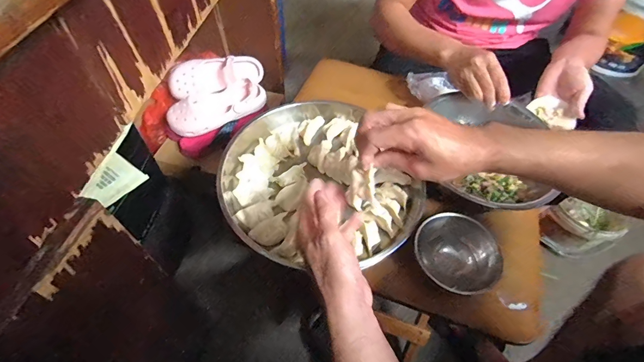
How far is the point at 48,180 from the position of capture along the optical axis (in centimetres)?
32.4

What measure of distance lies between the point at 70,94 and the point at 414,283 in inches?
18.54

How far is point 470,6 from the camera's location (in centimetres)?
76.3

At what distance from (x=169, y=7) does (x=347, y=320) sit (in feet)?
1.503

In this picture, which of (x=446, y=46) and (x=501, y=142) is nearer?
(x=501, y=142)

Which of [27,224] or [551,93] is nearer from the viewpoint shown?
[27,224]

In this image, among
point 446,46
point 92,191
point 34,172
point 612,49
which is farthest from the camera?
point 612,49

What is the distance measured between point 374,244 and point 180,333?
13.42 inches

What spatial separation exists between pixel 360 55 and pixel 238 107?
3.910 ft

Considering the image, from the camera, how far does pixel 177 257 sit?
84.8cm

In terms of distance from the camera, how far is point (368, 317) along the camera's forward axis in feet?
1.059

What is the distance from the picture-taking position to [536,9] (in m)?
0.742

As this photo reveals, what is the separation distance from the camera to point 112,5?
1.209ft

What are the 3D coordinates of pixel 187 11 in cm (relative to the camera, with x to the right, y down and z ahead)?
(-20.2, -25.3, 50.7)

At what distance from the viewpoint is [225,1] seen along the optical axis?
920 mm

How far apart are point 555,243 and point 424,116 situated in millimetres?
937

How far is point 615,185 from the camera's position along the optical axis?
32.0cm

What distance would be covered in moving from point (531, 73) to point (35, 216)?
100.2 cm

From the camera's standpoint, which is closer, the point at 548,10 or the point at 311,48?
the point at 548,10

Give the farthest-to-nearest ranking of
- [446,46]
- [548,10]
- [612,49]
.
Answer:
[612,49] > [548,10] > [446,46]

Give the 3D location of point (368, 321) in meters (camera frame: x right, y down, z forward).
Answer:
(0.044, 0.133, 0.320)

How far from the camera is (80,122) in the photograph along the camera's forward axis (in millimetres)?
353

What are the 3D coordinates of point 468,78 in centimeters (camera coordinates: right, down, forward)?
(24.3, -17.0, 56.0)
